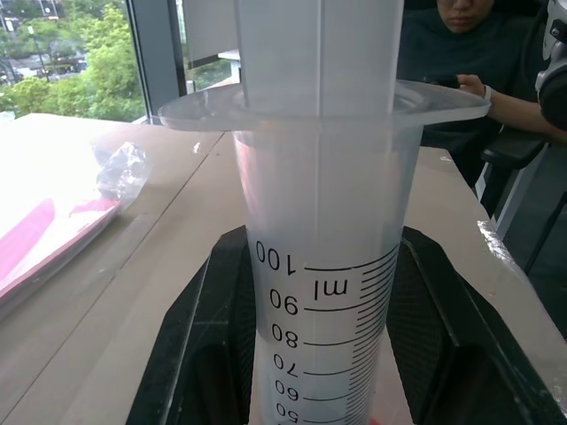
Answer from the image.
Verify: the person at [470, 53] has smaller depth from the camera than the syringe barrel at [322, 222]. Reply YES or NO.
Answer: NO
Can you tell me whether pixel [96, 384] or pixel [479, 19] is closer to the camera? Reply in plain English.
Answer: That's pixel [96, 384].
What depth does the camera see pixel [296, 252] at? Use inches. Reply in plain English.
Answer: It's about 2.6 inches away.
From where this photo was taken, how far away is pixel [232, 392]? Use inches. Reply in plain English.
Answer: Somewhere near 2.5 inches.
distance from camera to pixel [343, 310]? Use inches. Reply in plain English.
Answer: 2.8 inches, roughly.
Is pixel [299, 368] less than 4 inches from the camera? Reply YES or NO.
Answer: YES
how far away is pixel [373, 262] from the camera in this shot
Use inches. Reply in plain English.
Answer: It's 2.7 inches away.
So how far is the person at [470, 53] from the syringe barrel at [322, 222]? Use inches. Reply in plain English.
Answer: It's about 40.3 inches.
